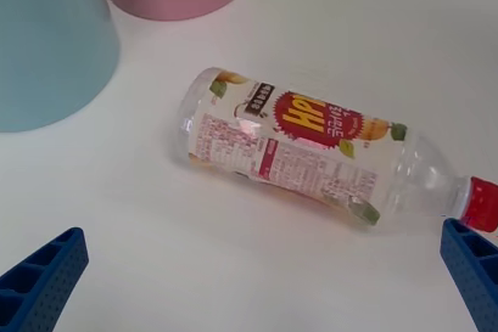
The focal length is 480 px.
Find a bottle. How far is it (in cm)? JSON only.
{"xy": [370, 170], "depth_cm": 28.3}
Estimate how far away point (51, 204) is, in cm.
34.1
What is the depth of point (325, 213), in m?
0.331
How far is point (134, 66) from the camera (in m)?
0.418
